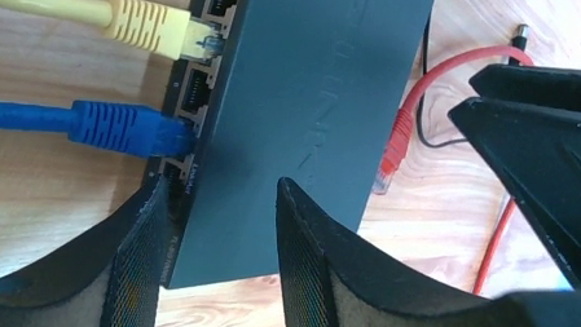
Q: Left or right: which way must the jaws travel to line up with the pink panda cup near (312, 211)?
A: Not in this picture
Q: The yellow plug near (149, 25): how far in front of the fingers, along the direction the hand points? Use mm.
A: 20 mm
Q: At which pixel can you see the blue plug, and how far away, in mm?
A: (124, 128), 133 mm
